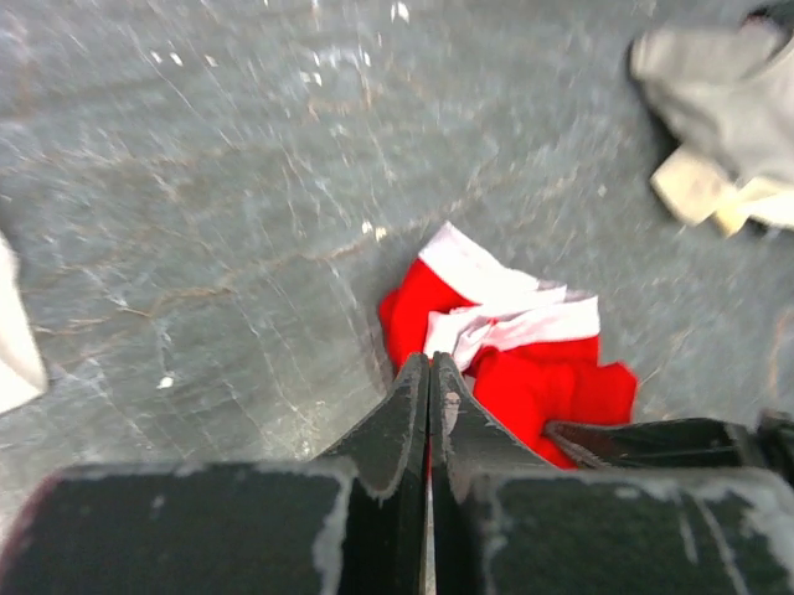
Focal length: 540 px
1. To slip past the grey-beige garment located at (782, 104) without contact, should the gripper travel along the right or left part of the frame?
left
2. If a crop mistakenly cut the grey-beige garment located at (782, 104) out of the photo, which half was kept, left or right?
left
